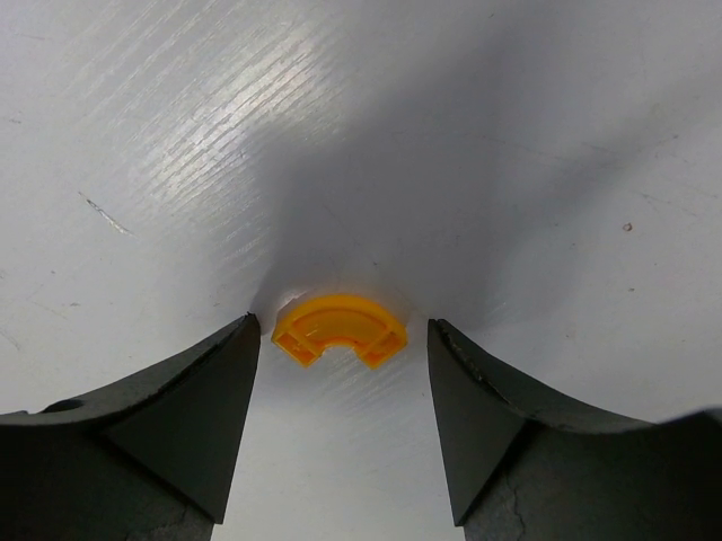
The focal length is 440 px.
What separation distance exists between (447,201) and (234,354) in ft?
0.247

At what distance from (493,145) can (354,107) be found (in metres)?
0.040

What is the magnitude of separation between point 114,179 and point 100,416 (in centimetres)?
8.8

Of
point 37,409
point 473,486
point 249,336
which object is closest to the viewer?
point 473,486

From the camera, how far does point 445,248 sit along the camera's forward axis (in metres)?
0.138

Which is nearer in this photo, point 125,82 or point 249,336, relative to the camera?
point 125,82

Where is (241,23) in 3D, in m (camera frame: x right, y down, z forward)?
(-0.030, -0.064, 0.111)

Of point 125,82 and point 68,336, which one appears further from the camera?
point 68,336

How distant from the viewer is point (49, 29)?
112 millimetres

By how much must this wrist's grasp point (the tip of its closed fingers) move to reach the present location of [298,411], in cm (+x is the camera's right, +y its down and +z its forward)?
(-1.7, 3.5, 1.9)

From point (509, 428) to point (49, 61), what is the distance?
0.464 feet

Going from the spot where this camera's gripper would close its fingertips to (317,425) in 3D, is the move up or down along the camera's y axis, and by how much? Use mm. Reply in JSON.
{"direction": "down", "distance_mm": 41}

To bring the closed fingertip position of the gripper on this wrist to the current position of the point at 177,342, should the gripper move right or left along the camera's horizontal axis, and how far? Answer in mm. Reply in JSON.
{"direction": "left", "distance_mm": 58}

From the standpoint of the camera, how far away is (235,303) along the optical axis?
147 millimetres

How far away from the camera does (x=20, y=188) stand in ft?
0.430

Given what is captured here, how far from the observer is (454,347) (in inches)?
4.55

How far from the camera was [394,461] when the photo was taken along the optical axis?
0.587 ft

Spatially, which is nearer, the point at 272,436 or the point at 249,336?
the point at 249,336

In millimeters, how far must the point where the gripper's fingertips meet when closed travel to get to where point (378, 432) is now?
51

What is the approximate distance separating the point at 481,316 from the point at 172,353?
0.109m

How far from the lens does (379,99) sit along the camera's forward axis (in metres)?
0.119

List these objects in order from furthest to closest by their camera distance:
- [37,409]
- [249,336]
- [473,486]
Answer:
1. [37,409]
2. [249,336]
3. [473,486]

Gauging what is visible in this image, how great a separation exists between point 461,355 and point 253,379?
0.231ft

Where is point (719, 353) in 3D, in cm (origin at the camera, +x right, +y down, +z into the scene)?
(12.6, 2.8, 15.3)

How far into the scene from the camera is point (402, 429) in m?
0.171

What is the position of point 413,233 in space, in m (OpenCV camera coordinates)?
(0.017, -0.012, 0.135)

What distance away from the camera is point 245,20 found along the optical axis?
11.1 centimetres
